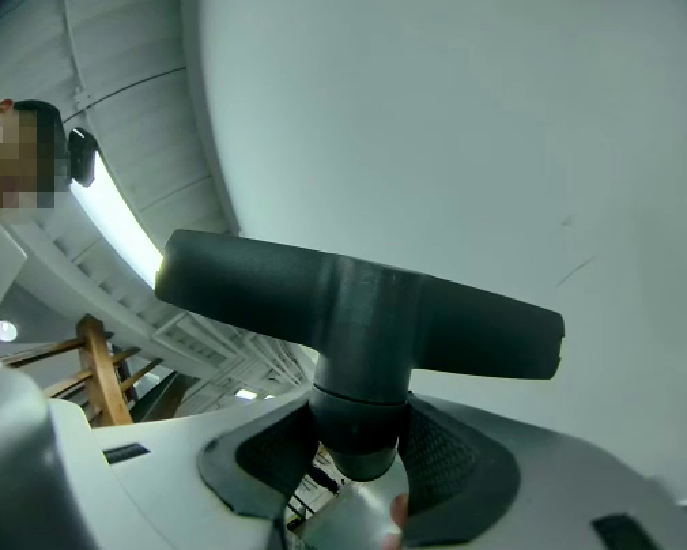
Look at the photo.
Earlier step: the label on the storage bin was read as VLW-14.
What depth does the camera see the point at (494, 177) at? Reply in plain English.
Seen from the camera, the point at (494, 177) lies at a depth of 0.18 meters.
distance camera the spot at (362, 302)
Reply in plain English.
The depth of the spot at (362, 302) is 0.08 meters.
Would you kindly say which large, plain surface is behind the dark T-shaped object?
A pale wall-like surface
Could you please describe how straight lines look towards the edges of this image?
They look curved, as if seen through a wide-angle lens.
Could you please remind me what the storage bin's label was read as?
VLW-14
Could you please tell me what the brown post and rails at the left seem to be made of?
Wood
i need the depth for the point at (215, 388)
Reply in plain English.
The range from the camera to the point at (215, 388) is 2.74 meters.
